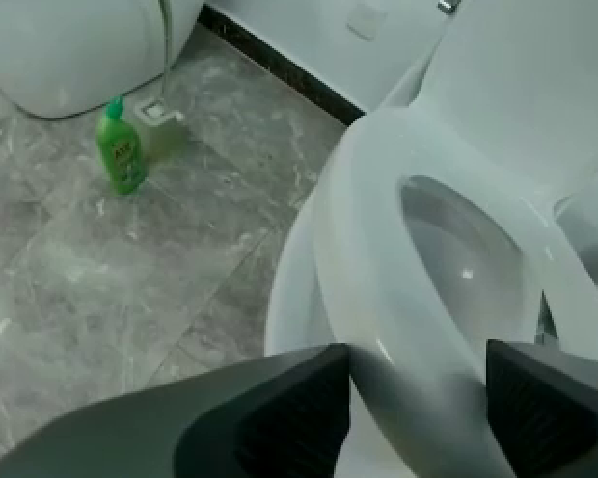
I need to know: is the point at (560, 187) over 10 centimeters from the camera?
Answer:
Yep.
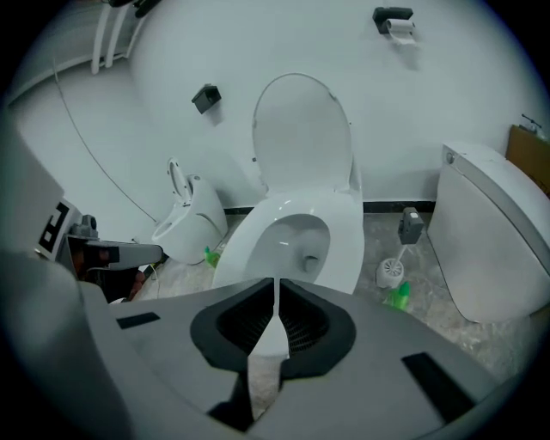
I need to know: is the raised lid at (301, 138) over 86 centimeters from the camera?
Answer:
Nope.
